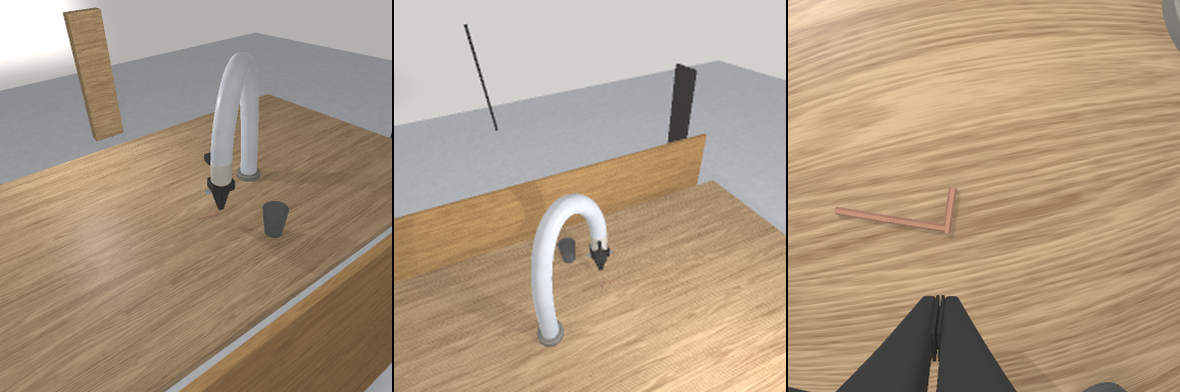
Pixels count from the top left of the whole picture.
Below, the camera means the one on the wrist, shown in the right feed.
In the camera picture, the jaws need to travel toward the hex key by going up.
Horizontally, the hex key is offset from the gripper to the left.
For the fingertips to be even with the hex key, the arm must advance 5 cm.
